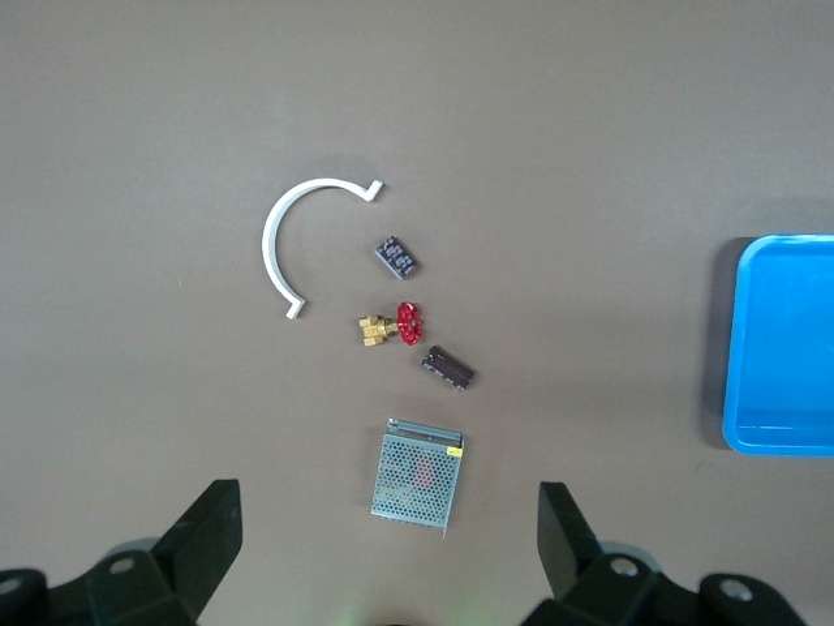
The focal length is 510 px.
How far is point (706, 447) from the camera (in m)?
0.640
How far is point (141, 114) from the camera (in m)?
0.619
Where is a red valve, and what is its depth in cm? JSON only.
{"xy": [409, 322], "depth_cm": 59.8}
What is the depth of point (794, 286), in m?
0.599
